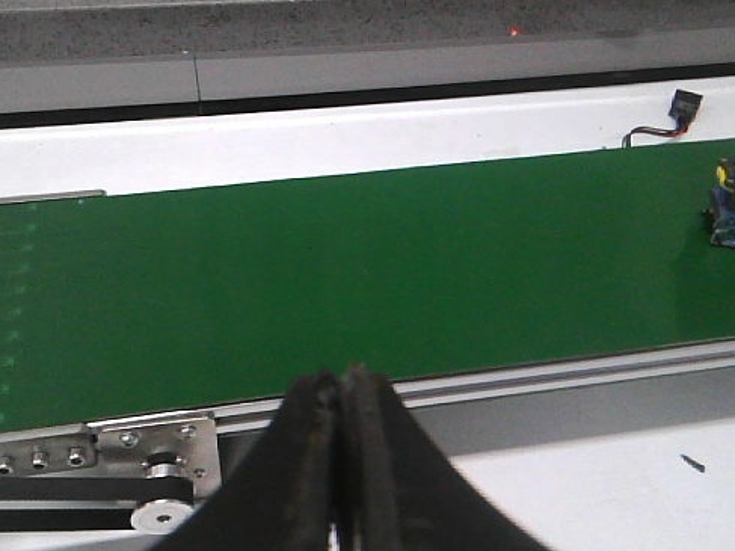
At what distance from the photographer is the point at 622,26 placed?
1.944 feet

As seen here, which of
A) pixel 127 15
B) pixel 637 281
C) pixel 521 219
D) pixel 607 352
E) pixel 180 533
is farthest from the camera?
pixel 127 15

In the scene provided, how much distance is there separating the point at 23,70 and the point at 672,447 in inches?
19.32

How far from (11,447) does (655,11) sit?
0.545 m

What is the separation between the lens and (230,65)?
0.564 meters

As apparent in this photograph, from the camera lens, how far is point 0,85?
53.6cm

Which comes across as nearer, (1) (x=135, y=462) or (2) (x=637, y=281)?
(1) (x=135, y=462)

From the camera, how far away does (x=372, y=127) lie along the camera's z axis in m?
0.583

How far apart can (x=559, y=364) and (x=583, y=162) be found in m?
0.154

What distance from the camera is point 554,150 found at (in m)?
0.573

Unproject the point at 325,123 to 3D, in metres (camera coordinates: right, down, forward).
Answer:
(-0.034, -0.121, 0.584)

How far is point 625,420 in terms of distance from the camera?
408 mm

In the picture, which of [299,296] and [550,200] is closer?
[299,296]

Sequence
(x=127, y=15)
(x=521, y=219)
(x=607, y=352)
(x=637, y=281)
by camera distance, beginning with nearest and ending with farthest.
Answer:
(x=607, y=352)
(x=637, y=281)
(x=521, y=219)
(x=127, y=15)

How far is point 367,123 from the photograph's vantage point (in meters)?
0.587

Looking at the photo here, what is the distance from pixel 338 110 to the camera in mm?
597

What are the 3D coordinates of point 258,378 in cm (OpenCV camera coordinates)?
(-4.8, 4.5, 32.7)

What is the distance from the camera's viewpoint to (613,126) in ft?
1.960

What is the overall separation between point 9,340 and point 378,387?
0.286 metres

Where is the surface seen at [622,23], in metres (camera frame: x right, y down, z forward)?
(0.201, -0.199, 0.590)

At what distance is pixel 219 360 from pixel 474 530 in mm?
276

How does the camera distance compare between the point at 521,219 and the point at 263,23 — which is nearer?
the point at 521,219

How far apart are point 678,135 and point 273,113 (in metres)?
0.319
